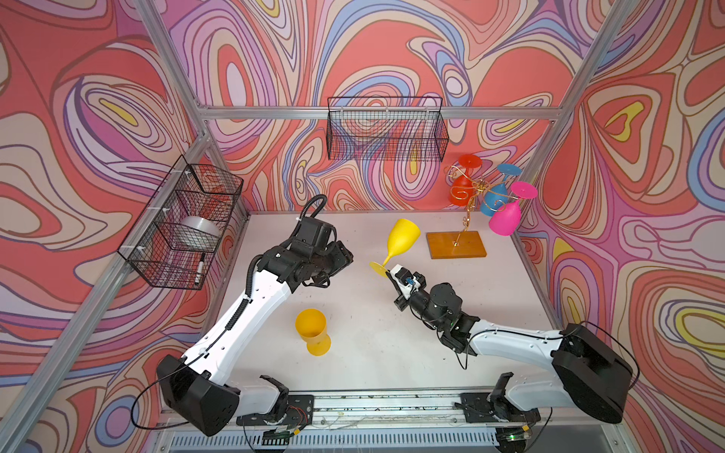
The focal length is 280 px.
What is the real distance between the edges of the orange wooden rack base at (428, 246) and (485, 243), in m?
0.226
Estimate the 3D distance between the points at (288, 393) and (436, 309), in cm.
42.1
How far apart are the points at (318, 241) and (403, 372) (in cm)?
50.5
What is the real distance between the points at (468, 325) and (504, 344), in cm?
10.0
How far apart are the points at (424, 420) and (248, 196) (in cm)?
105.0
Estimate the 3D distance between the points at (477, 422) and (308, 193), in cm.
99.2
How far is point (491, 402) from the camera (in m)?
0.738
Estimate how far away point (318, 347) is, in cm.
85.5
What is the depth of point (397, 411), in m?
0.757
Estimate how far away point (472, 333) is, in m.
0.602
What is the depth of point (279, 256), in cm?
51.1
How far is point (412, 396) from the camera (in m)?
0.776
